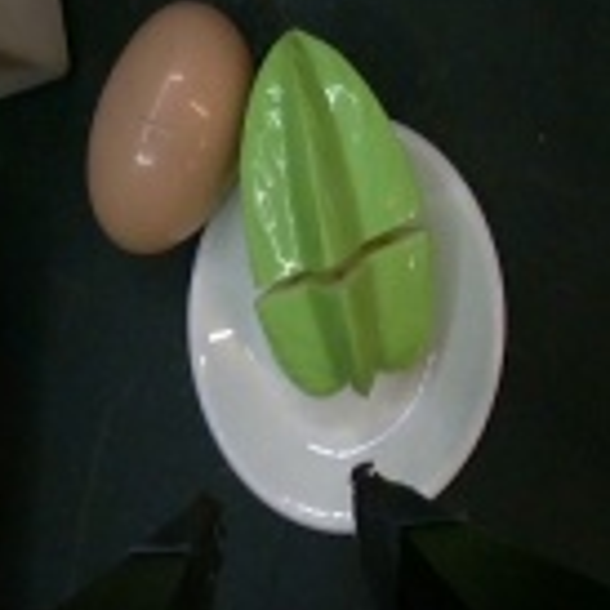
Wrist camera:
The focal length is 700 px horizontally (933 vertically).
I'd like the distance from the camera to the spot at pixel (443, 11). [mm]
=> The camera is 236 millimeters from the spot at pixel (443, 11).
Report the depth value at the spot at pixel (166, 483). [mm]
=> Depth: 260 millimeters.
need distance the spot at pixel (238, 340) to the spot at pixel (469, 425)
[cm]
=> My estimate is 8.2 centimeters.
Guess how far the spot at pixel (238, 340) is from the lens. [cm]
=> The camera is 24.6 centimeters from the spot at pixel (238, 340).
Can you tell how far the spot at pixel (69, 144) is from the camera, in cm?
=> It's roughly 25.6 centimeters from the lens.
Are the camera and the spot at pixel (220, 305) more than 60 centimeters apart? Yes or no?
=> no
